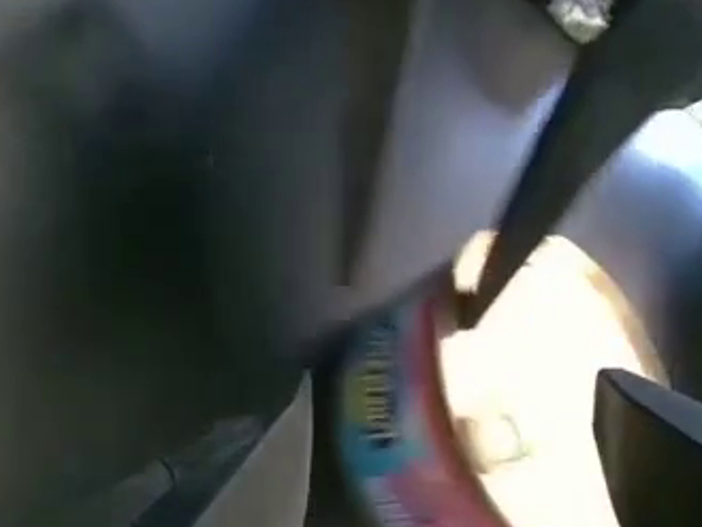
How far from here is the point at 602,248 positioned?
11.50 inches

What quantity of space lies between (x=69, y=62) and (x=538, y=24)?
259mm

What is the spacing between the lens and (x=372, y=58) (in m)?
0.137

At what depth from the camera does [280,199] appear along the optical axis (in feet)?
0.613

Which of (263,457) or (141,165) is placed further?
(141,165)

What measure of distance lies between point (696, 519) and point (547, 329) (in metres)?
0.085

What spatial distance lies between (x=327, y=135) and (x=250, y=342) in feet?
0.249

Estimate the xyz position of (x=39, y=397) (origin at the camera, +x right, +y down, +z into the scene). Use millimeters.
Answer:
(-57, 25, 129)

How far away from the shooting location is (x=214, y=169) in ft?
0.581

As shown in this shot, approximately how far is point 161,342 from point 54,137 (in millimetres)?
50

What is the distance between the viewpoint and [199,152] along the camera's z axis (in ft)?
0.579

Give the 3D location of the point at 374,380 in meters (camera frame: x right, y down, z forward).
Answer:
(0.006, 0.026, 0.155)

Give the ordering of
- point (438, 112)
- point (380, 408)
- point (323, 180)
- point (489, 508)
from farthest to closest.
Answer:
point (438, 112), point (323, 180), point (380, 408), point (489, 508)

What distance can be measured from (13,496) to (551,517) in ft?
0.323

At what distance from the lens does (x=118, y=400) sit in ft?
0.452

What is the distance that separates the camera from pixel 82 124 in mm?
159

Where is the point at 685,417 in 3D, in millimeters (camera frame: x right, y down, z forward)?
(41, 19, 82)

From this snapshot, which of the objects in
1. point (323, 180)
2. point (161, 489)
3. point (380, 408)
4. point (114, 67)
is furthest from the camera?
point (323, 180)

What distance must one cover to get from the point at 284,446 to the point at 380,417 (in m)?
0.067

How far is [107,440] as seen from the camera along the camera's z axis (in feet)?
0.437

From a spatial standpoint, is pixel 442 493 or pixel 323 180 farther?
pixel 323 180

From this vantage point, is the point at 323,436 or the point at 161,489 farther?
the point at 323,436

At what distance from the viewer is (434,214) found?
226mm
